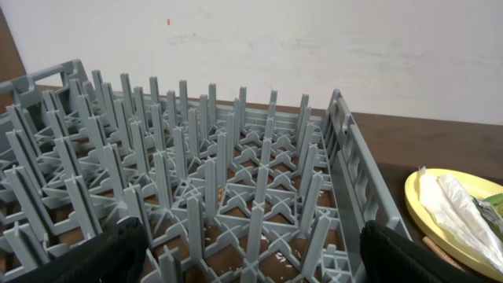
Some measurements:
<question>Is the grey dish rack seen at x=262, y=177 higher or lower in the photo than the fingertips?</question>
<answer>The grey dish rack seen at x=262, y=177 is higher in the photo.</answer>
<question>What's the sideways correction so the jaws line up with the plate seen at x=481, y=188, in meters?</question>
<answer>Should be 0.335 m to the right.</answer>
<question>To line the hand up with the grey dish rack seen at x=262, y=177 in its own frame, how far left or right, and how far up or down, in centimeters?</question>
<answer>Move 1.0 cm to the right and 7.1 cm down.</answer>
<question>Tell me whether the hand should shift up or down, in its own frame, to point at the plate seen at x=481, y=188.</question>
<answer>To aim directly at the plate seen at x=481, y=188, the end effector must shift, in its own frame, down.</answer>
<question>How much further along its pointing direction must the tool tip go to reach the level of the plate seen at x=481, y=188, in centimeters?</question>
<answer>I'd say 23.3 cm.</answer>
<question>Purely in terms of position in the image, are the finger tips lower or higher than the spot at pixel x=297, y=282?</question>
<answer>The finger tips are higher in the image.</answer>
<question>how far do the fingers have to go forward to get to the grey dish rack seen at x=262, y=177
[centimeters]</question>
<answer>About 14.2 cm along the axis.</answer>
